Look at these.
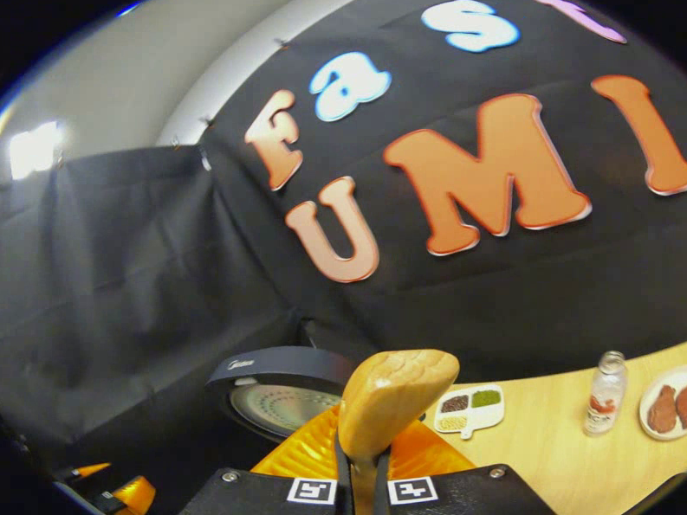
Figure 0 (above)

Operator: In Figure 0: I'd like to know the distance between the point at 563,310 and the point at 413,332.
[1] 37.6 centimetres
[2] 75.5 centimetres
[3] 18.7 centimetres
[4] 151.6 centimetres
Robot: 1
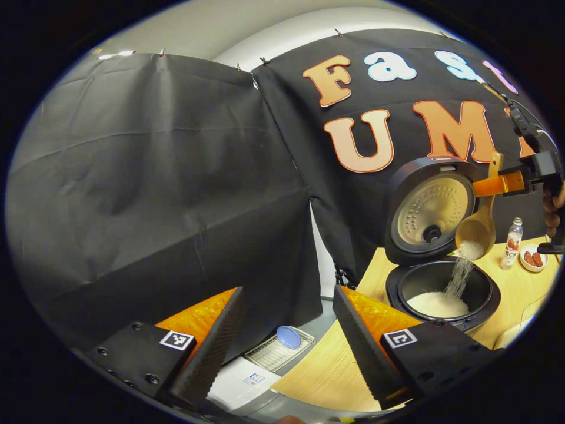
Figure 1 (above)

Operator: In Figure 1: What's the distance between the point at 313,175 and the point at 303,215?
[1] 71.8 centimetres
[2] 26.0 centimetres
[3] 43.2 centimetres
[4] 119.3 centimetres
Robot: 2
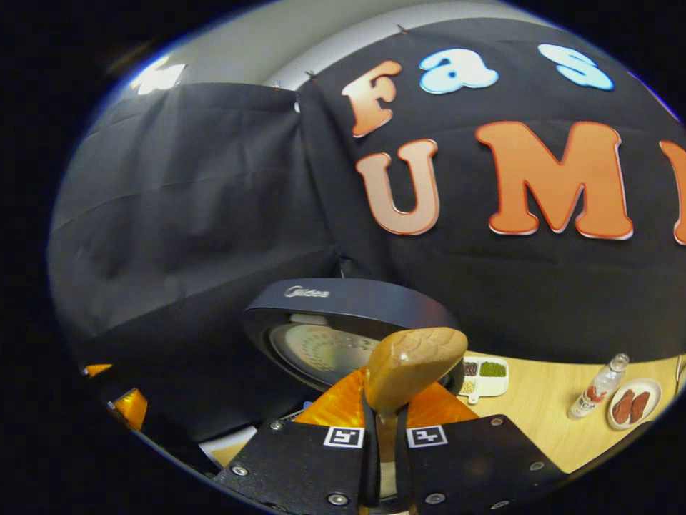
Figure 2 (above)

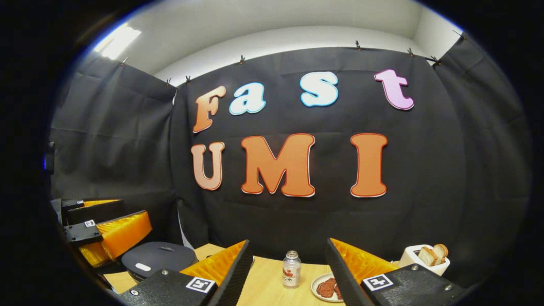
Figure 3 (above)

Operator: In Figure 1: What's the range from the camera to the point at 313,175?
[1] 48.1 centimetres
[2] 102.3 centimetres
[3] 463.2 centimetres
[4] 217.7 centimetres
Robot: 2
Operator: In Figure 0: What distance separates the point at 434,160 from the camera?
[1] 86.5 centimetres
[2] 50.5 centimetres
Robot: 2
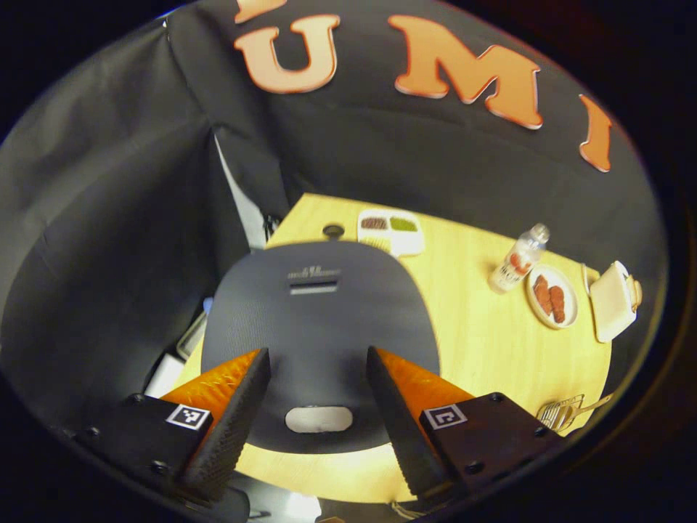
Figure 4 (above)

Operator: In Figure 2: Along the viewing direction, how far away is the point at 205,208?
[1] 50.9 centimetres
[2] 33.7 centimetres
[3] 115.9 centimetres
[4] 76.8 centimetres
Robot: 4
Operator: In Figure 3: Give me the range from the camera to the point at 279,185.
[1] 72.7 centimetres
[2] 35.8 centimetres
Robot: 1
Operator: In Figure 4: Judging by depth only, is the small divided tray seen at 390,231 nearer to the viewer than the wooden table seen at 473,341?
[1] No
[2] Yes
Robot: 1
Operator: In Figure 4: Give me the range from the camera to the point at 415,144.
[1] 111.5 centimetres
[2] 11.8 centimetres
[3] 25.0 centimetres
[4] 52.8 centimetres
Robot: 4
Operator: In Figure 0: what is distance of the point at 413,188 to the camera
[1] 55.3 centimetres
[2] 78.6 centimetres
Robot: 1
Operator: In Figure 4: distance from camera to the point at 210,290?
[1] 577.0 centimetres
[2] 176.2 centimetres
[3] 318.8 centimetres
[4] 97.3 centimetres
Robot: 4
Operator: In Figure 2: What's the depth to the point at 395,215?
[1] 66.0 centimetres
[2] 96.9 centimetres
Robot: 1
